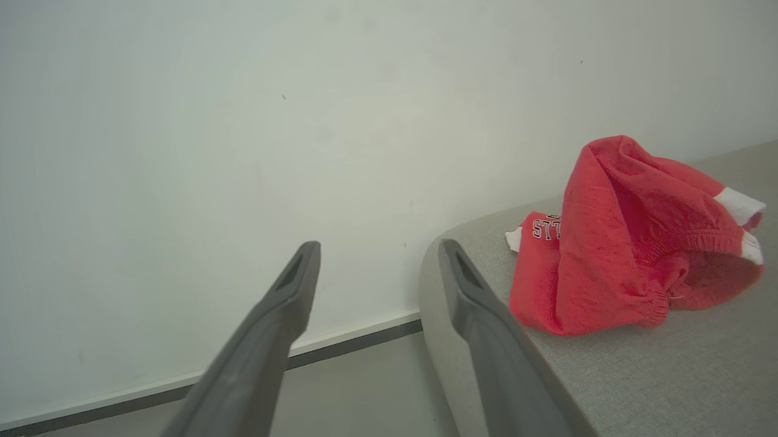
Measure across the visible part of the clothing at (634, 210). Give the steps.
Real size ≈ 15.4 cm
Edges: (631, 138), (641, 325)
Size in pixels = sqrt((641 - 631)^2 + (325 - 138)^2) = 187 px
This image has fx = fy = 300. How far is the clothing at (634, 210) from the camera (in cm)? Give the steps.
Distance from the camera = focal length * real size / size in pixels = 300 * 15.4 / 187 = 24.7 cm
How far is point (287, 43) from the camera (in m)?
0.467
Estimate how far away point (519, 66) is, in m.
0.538
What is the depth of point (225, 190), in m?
0.541
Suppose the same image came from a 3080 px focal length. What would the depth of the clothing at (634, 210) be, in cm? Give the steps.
Distance from the camera = focal length * real size / size in pixels = 3080 * 15.4 / 187 = 253.6 cm
